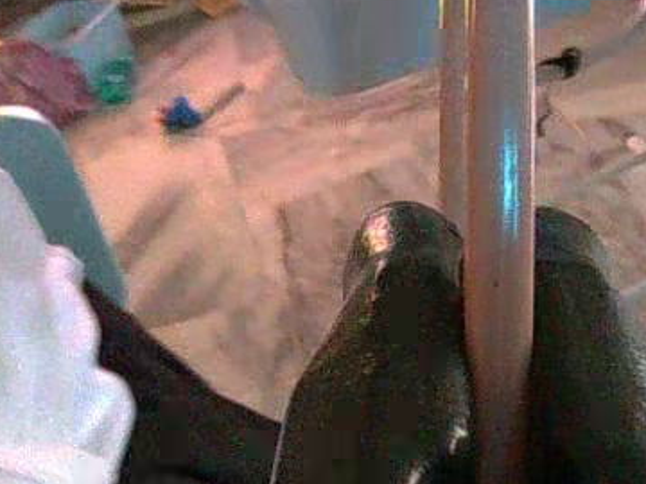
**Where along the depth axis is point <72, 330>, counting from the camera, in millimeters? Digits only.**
309

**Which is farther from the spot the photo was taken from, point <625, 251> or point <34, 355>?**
point <625, 251>

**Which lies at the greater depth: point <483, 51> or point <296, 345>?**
point <296, 345>

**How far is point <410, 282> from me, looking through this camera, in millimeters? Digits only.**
70

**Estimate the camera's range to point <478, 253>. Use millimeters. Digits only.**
65

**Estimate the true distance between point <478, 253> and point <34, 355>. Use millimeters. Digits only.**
255

